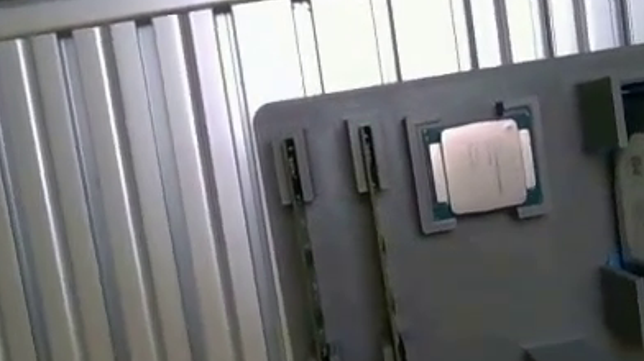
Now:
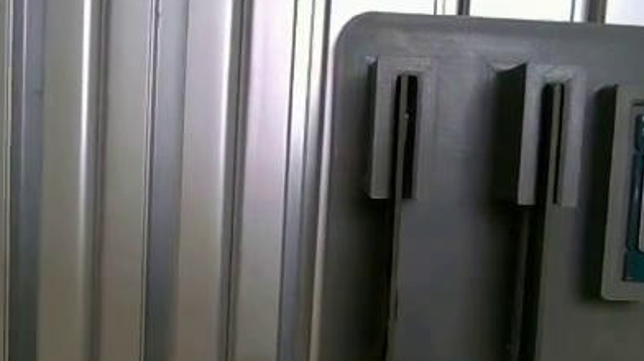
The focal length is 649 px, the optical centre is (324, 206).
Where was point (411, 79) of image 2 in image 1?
[290, 140]
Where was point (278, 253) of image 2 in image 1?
[246, 244]
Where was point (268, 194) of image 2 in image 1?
[234, 212]
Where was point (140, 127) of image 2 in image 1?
[156, 190]
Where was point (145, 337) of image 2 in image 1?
[182, 305]
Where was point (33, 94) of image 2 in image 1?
[94, 184]
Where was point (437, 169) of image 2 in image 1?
[322, 180]
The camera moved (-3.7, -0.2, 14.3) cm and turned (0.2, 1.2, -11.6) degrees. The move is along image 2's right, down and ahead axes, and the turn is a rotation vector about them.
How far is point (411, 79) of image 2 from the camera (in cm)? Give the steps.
Match in image 1: (290, 140)
Lens distortion: small
Without the rotation = (290, 140) rotated by (-0.2, -1.2, 11.6) degrees = (290, 135)
Shift in x = 290 - 411 = -121 px
Pixels from centre = 290 - 324 = -34 px
Depth = (focal length * move right - pixels from centre * move ahead) / shift = (649 * (-3.7) - (-34) * 14.3) / (-121) = (-2401.3 - (-486.2)) / (-121) = -1915.1 / (-121) = 15.8 cm
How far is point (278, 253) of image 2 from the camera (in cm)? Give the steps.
Match in image 1: (246, 244)
Lens distortion: small
Without the rotation = (246, 244) rotated by (-0.2, -1.2, 11.6) degrees = (226, 228)
Shift in x = 226 - 278 = -52 px
Pixels from centre = 226 - 324 = -98 px
Depth = (focal length * move right - pixels from centre * move ahead) / shift = (649 * (-3.7) - (-98) * 14.3) / (-52) = (-2401.3 - (-1401.4)) / (-52) = -999.9 / (-52) = 19.2 cm
